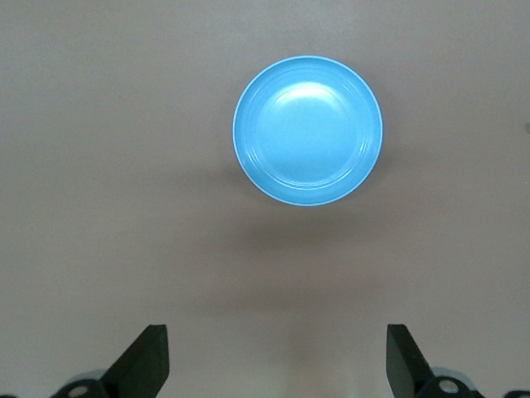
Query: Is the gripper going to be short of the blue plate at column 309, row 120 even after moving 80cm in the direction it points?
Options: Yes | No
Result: No
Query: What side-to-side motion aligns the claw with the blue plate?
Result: right 1.9cm
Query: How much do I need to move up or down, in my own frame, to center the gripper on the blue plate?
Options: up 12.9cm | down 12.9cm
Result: up 12.9cm
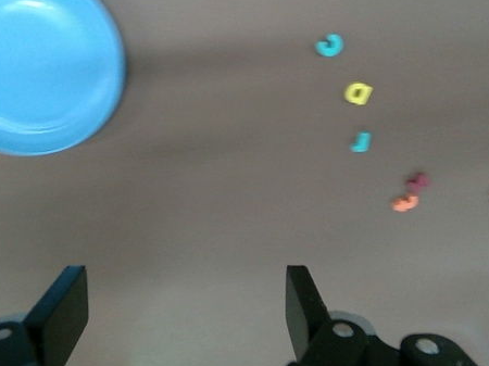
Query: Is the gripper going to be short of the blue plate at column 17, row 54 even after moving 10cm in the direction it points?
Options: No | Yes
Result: Yes
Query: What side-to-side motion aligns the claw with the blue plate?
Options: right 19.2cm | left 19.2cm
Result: left 19.2cm
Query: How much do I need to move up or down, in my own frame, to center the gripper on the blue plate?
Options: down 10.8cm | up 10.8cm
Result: up 10.8cm
